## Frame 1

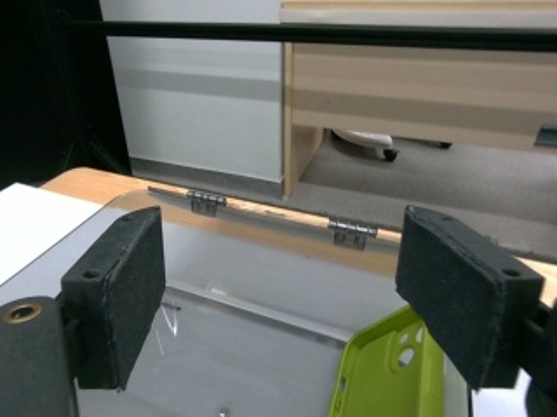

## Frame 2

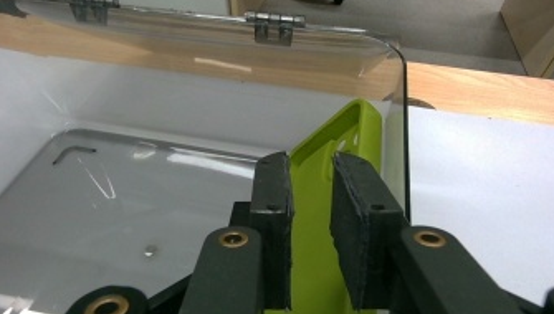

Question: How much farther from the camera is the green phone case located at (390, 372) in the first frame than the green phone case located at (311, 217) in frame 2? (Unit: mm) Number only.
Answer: 41

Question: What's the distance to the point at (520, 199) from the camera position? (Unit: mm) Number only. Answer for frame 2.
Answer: 226

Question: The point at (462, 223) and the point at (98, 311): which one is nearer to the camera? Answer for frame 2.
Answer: point at (98, 311)

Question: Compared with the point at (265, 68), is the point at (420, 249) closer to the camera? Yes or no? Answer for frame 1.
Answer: yes

